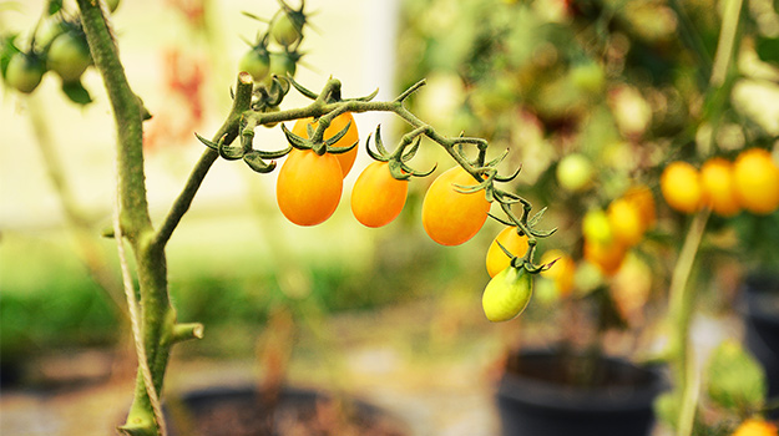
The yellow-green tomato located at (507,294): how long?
0.9 inches.
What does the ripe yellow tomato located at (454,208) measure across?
1.0 inches.
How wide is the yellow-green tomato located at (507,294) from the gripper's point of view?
0.7 inches.
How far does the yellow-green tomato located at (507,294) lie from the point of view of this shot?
15.1 inches.
